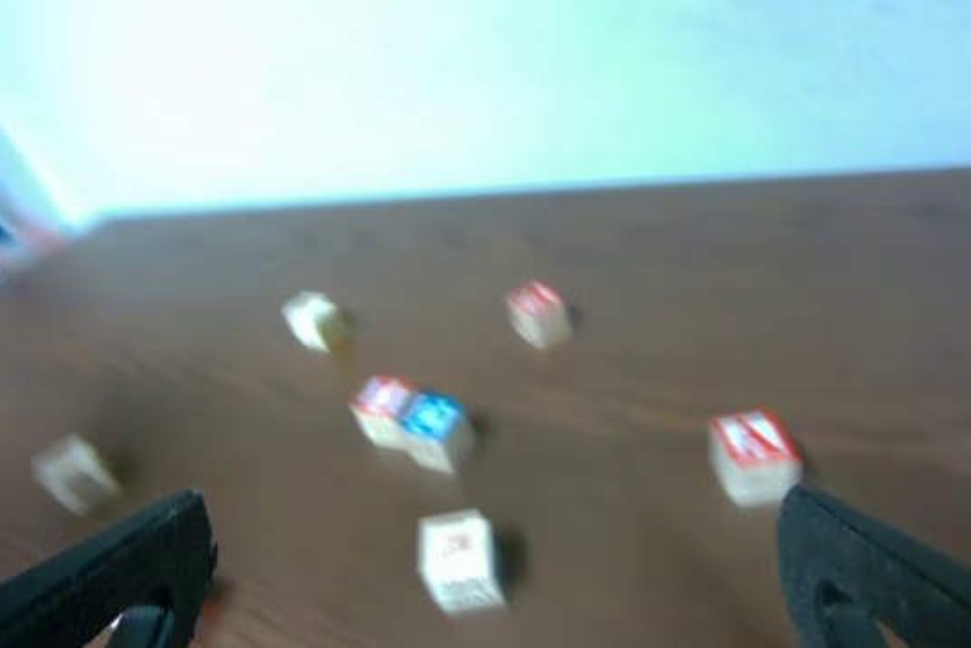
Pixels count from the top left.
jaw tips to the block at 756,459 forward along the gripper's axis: 15 cm
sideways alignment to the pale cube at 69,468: 28 cm to the left
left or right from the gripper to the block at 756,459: right
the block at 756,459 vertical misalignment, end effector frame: 10 cm down
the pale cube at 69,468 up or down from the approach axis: down
